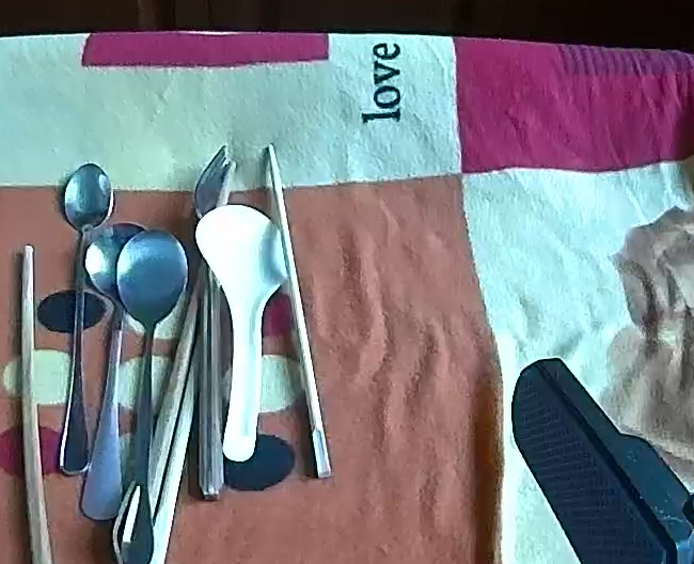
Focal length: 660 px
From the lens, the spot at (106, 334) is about 31.6 cm away.
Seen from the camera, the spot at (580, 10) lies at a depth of 83.0 cm.
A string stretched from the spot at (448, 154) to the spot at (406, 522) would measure 23.0 cm.
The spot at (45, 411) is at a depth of 28.4 cm.
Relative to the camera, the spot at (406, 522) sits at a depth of 27.2 cm.
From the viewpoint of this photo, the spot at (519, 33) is 85.5 cm away.
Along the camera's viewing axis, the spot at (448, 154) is 40.7 cm out.
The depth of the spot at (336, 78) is 40.5 cm.
